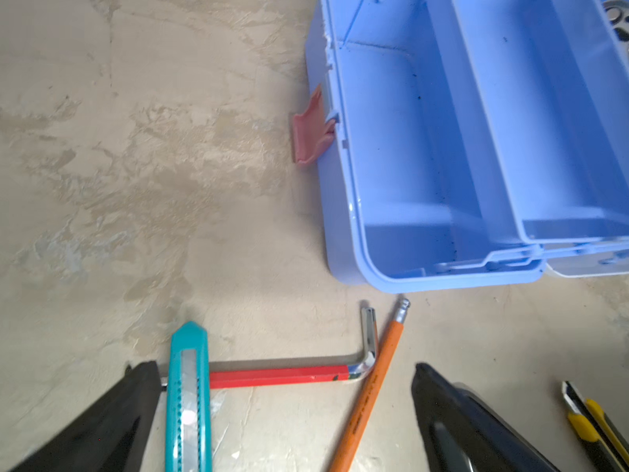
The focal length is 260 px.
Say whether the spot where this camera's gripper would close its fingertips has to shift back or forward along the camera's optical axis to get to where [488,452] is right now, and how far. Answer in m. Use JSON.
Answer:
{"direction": "back", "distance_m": 0.027}

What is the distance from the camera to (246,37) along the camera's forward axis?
269 millimetres

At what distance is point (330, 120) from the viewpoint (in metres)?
0.197

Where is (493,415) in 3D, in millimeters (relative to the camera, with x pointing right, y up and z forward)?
(153, -145, 254)

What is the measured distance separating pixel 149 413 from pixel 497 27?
37.6 cm

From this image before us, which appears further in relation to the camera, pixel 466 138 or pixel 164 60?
pixel 164 60

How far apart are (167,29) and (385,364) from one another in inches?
14.03

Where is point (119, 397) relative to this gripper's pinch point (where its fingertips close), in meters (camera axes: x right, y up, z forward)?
(-0.044, 0.004, -0.024)

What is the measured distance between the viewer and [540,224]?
21.7 centimetres

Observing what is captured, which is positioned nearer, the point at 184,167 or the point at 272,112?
the point at 184,167

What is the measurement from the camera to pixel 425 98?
1.032 ft

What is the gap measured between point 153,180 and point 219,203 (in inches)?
2.27

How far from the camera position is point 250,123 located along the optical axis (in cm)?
24.8

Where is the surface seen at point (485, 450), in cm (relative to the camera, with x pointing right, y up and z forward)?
(3.9, -4.6, 6.8)

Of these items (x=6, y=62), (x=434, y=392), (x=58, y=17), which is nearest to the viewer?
(x=434, y=392)

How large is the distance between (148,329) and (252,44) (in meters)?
0.275

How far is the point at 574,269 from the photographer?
0.249m

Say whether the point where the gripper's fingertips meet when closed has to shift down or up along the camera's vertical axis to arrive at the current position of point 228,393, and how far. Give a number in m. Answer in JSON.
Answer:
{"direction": "down", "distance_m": 0.061}

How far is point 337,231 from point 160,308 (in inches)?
5.73

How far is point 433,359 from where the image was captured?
250 millimetres

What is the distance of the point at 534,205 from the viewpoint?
22.0cm

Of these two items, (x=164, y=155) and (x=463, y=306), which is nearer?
(x=164, y=155)

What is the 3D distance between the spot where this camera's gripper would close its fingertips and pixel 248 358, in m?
0.121

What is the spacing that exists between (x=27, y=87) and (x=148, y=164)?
119mm

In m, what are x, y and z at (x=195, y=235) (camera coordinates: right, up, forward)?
(-0.100, 0.001, 0.209)

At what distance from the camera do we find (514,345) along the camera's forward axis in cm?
28.0

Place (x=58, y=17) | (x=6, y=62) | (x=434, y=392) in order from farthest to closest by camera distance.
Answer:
(x=58, y=17) → (x=6, y=62) → (x=434, y=392)
